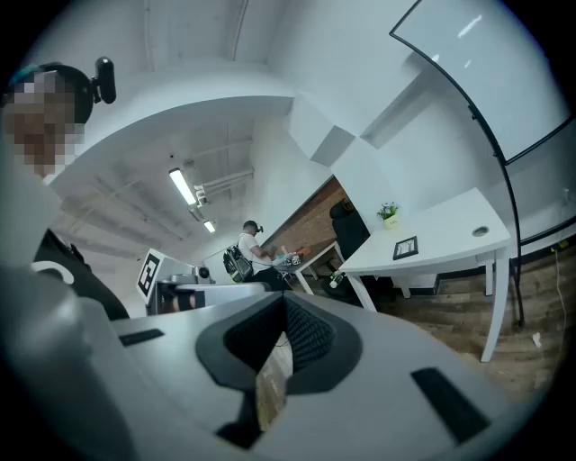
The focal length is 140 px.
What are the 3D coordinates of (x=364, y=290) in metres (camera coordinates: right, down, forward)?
(0.487, 0.405, 0.754)

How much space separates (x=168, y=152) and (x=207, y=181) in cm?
118.6

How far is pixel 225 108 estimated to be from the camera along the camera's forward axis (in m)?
0.831

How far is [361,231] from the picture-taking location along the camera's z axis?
120.0cm

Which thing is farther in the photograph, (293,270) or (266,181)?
(266,181)

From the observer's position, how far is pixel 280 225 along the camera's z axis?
298.8 cm

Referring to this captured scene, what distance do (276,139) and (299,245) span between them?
210.4 cm

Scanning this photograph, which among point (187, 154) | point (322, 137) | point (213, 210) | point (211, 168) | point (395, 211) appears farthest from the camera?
point (213, 210)

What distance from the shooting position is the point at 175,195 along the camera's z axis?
2839 millimetres

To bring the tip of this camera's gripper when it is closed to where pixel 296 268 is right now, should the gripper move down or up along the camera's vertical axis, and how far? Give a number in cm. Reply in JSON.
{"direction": "down", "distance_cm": 44.3}

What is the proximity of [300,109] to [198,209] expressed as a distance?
10.679ft

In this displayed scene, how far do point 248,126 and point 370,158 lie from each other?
87.61 inches

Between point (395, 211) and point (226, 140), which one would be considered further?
point (226, 140)

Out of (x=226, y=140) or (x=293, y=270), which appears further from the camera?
(x=226, y=140)

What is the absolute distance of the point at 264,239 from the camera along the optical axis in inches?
175.87

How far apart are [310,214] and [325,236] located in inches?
16.44

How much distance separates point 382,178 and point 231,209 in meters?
4.842

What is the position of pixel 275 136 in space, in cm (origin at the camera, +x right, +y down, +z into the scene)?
(-17.2, -133.7, 179.3)

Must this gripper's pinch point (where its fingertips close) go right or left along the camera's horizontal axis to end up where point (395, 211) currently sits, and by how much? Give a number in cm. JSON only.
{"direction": "right", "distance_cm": 76.8}

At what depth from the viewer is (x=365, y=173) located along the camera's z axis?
97.3 cm

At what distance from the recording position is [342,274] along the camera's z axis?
1.360 m

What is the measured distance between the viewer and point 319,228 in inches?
84.98

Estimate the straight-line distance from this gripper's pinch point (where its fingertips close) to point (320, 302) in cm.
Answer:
3.6

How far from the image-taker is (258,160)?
2540 mm

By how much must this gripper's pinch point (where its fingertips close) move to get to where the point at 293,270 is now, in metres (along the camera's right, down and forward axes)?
(0.081, 0.462, 1.449)

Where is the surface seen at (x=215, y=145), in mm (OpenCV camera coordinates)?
(-1345, -1524, 2152)

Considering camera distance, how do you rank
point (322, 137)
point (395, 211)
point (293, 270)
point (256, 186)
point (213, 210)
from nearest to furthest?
1. point (395, 211)
2. point (322, 137)
3. point (293, 270)
4. point (256, 186)
5. point (213, 210)
